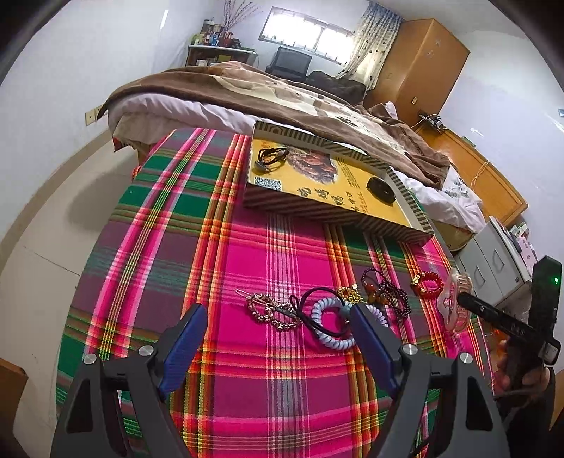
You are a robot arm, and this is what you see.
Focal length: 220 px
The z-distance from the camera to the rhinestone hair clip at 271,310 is 18 cm.
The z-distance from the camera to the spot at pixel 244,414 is 12 cm.
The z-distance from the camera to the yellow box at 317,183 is 33 cm.
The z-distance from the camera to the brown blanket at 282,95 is 90 cm.
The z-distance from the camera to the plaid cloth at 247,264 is 20 cm.
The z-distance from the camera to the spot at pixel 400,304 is 23 cm.
